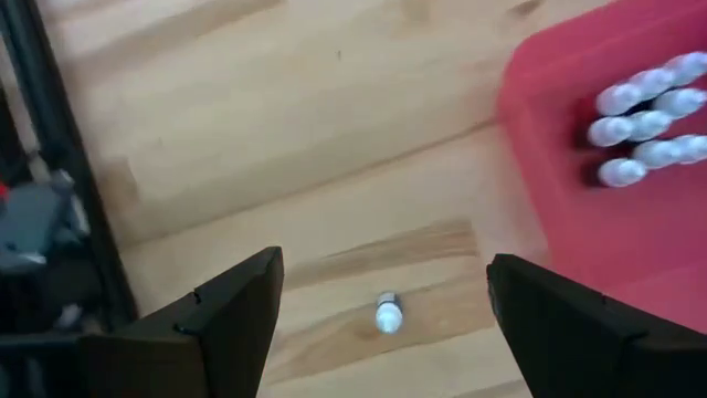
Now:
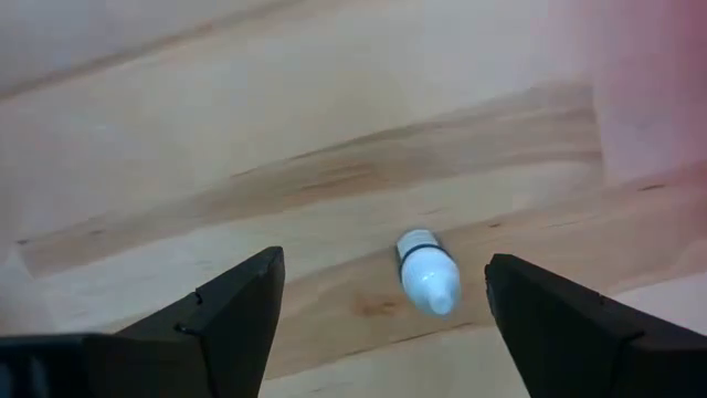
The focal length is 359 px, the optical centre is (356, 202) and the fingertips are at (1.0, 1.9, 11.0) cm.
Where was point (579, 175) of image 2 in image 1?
[468, 262]
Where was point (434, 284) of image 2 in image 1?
[391, 322]
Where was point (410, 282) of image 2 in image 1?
[380, 320]
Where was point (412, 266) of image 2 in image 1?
[380, 312]
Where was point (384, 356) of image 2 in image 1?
[372, 362]
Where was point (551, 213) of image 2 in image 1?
[456, 283]
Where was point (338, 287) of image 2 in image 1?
[348, 323]
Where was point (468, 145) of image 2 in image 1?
[412, 249]
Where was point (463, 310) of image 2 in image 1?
[410, 335]
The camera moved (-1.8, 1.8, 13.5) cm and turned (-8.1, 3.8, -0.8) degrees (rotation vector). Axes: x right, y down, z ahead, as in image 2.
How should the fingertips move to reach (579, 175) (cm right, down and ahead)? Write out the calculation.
Same point in image 1: (468, 262)
Lens distortion: small
With the camera's turn undone = (468, 262) rotated by (8.1, -3.8, 0.8) degrees = (441, 211)
Parallax in x = 441 - 579 = -138 px
Pixels from centre = 441 - 356 = 85 px
Depth = (focal length * move right - pixels from centre * move ahead) / parallax = (359 * (-1.8) - 85 * 13.5) / (-138) = (-646.2 - 1147.5) / (-138) = -1793.7 / (-138) = 13.0 cm
Right of the camera = (x - centre x) * depth / focal length = (579 - 356) * 13.0 / 359 = 8.1 cm
Down from the camera = (y - centre y) * depth / focal length = (175 - 202) * 13.0 / 359 = -1.0 cm
Offset = (right, down, depth) - fingertips = (8.1, -1.0, 13.0) - (1.0, 1.9, 11.0) = (7.1, -2.9, 2.0) cm
Between the fingers? no
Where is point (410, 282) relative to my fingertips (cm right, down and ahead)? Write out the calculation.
Same point in image 1: (380, 320)
Lens distortion: small
With the camera's turn undone = (380, 320) rotated by (8.1, -3.8, 0.8) degrees = (354, 266)
Parallax in x = 354 - 410 = -56 px
Pixels from centre = 354 - 356 = -2 px
Depth = (focal length * move right - pixels from centre * move ahead) / parallax = (359 * (-1.8) - (-2) * 13.5) / (-56) = (-646.2 - (-27)) / (-56) = -619.2 / (-56) = 11.1 cm
Right of the camera = (x - centre x) * depth / focal length = (410 - 356) * 11.1 / 359 = 1.7 cm
Down from the camera = (y - centre y) * depth / focal length = (282 - 202) * 11.1 / 359 = 2.5 cm
Offset = (right, down, depth) - fingertips = (1.7, 2.5, 11.1) - (1.0, 1.9, 11.0) = (0.7, 0.6, 0.1) cm
Between the fingers? yes
